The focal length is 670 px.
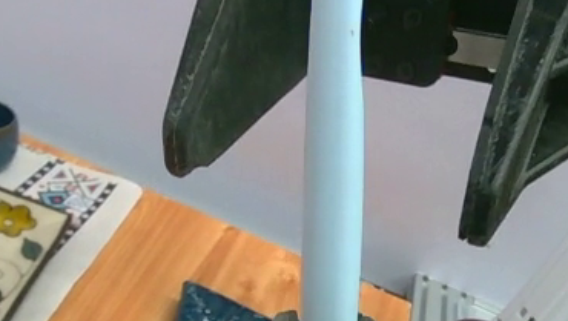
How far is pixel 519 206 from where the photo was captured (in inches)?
32.81

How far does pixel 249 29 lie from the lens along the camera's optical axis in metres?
0.15

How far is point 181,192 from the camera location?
0.93 meters

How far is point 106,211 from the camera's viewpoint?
31.33 inches

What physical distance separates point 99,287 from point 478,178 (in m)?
0.63

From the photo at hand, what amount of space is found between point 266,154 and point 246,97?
726mm

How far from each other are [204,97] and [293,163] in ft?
2.44

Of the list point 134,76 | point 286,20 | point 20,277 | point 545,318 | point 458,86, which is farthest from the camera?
point 134,76

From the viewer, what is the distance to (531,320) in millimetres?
527

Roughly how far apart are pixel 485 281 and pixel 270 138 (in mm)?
353

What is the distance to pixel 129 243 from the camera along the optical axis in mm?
768

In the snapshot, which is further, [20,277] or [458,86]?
[458,86]

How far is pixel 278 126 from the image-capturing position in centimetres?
85.8

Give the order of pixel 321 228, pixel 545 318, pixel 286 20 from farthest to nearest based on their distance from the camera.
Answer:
1. pixel 545 318
2. pixel 286 20
3. pixel 321 228

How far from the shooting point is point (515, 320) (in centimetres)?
54.0

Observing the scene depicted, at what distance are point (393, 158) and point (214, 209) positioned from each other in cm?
25.9

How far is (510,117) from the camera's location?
4.58 inches

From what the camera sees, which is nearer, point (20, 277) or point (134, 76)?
point (20, 277)

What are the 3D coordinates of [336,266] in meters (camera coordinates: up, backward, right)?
(-0.016, -0.097, 0.008)

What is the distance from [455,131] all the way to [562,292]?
1.106ft

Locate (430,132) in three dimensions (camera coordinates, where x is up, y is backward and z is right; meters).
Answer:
(0.033, -0.822, 0.182)

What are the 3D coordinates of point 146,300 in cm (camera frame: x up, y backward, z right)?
(-14.8, -69.9, -14.4)

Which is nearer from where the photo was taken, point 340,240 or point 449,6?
point 340,240
